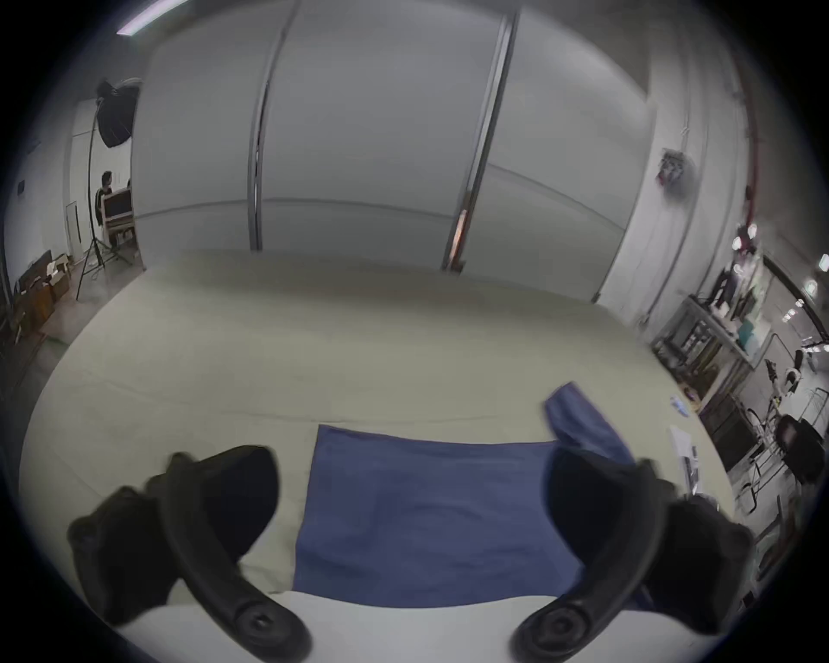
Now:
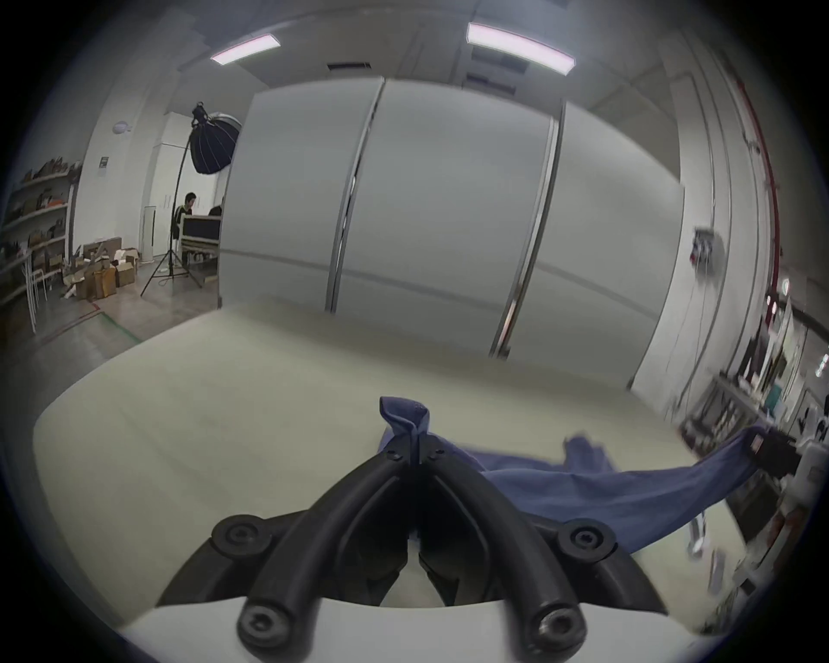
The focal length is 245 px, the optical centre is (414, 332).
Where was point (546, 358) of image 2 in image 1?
[504, 272]
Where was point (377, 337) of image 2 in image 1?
[301, 269]
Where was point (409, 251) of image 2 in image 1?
[335, 166]
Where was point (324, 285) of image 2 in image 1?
[244, 224]
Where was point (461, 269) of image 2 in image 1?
[398, 179]
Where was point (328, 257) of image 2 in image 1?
[244, 194]
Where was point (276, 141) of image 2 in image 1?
[179, 85]
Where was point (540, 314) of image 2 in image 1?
[495, 223]
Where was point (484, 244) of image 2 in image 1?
[424, 148]
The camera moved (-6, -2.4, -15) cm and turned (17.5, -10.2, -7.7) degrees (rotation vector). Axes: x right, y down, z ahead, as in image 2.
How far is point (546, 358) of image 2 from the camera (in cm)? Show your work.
In image 1: (504, 272)
Lens distortion: too large to triangulate
Depth by eye ≈ 136.5 cm
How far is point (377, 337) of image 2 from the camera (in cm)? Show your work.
In image 1: (301, 269)
Lens distortion: too large to triangulate
Depth by eye ≈ 90.2 cm
